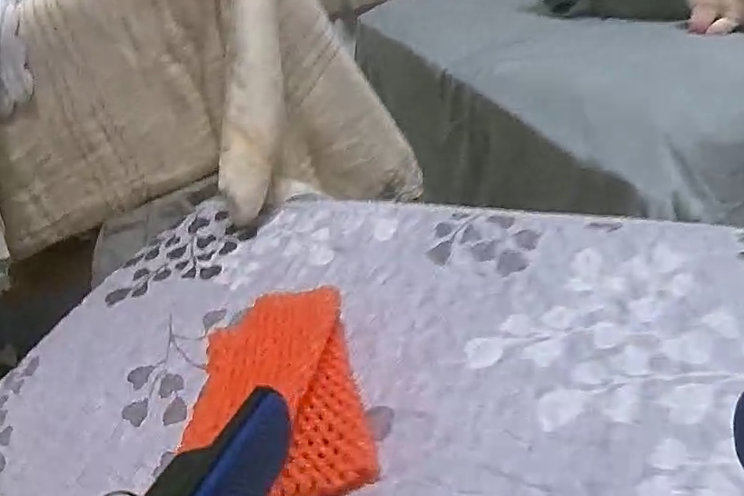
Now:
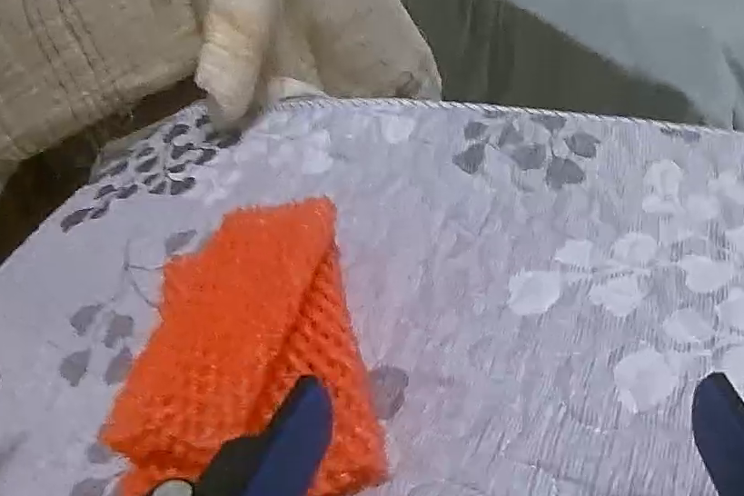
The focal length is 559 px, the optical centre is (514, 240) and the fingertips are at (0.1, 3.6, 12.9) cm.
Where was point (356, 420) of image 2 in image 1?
[358, 437]
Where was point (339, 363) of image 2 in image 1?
[345, 402]
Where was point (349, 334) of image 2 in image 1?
[352, 384]
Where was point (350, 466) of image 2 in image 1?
[354, 467]
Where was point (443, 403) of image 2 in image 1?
[419, 429]
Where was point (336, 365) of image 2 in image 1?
[343, 404]
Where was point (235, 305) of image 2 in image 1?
[269, 365]
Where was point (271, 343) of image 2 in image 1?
[298, 391]
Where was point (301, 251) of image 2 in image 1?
[316, 326]
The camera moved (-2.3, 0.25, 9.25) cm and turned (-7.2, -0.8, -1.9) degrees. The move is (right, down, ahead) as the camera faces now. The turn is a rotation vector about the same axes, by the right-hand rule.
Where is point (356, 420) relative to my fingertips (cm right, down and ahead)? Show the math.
Same point in image 1: (358, 437)
Lens distortion: too large to triangulate
Estimated depth: about 17.4 cm
Right of the camera: about -5.3 cm
Down from the camera: about 6.0 cm
Offset = (right, down, depth) - fingertips = (-5.3, 6.0, 17.4) - (0.1, 3.6, 12.9) = (-5.4, 2.4, 4.5) cm
Would closing now pinch that exact spot? no
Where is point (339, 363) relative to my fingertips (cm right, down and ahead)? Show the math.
Same point in image 1: (345, 402)
Lens distortion: too large to triangulate
Estimated depth: about 18.9 cm
Right of the camera: about -6.3 cm
Down from the camera: about 4.4 cm
Offset = (right, down, depth) - fingertips = (-6.3, 4.4, 18.9) - (0.1, 3.6, 12.9) = (-6.4, 0.8, 6.0) cm
Would closing now pinch that exact spot? no
